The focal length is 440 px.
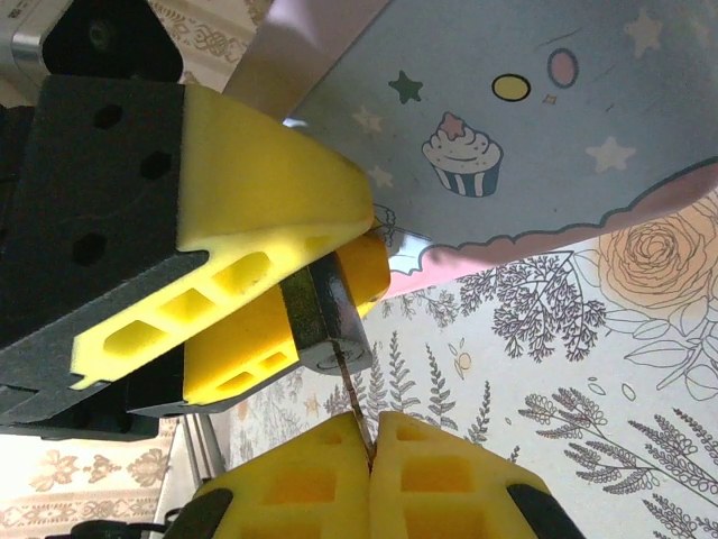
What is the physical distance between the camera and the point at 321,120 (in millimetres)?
95

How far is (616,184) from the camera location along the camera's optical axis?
7.9 centimetres

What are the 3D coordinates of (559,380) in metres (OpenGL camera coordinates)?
(0.071, -0.040, -0.158)

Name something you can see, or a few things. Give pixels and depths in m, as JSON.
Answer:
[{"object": "padlock", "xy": [331, 320], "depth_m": 0.090}]

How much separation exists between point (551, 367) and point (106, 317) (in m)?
0.15

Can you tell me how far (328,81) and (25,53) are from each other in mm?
85

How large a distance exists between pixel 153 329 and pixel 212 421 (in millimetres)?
490

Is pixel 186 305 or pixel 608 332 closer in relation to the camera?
pixel 186 305

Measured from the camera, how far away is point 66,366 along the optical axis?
0.247ft

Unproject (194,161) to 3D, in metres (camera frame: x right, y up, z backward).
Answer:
(-0.029, 0.019, -0.075)

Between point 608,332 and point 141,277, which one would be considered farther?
point 608,332

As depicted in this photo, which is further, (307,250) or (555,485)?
(555,485)

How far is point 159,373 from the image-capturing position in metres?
0.11

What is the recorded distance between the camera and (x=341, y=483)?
0.214 ft

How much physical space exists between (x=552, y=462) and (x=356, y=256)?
0.351 ft

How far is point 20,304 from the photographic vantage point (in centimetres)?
6.8

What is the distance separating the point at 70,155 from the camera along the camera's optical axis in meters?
0.08

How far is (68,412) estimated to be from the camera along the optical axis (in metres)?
0.10
